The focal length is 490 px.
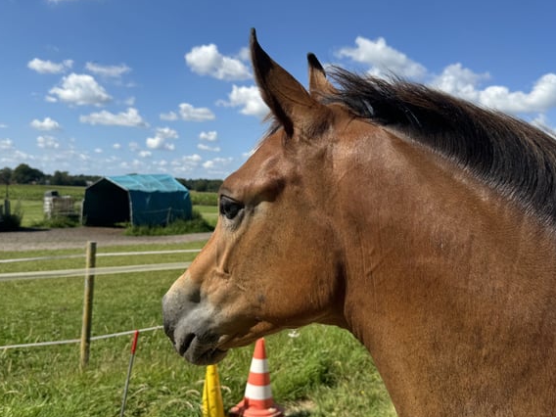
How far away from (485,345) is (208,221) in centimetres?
3243

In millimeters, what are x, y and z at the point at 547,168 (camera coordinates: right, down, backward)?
(759, -111, -1385)

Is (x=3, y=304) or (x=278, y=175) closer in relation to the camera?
(x=278, y=175)

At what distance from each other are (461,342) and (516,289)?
7.9 inches

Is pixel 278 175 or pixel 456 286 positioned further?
pixel 278 175

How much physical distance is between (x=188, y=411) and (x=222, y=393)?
0.59 metres

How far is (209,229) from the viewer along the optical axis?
3035 centimetres

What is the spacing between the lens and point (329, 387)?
18.7 ft

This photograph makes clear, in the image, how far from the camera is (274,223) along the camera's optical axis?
63.6 inches

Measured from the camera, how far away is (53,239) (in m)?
24.1

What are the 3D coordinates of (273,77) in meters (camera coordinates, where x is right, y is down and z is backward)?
(-0.02, -0.44, -1.63)

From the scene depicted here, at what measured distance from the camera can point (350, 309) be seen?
1.59 m

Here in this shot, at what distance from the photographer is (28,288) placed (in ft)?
41.9

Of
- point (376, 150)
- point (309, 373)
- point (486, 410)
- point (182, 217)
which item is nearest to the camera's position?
point (486, 410)

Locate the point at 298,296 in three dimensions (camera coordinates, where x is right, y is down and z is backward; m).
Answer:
(0.07, 0.29, -1.60)

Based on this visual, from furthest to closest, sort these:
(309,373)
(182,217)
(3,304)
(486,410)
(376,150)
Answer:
(182,217)
(3,304)
(309,373)
(376,150)
(486,410)

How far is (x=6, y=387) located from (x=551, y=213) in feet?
18.0

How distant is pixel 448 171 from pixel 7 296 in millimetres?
12342

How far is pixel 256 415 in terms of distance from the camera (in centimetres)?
466

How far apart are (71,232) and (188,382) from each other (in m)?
25.1

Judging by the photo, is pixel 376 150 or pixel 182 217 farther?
pixel 182 217

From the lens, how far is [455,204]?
1.40 meters

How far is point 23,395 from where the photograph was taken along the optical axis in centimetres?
478
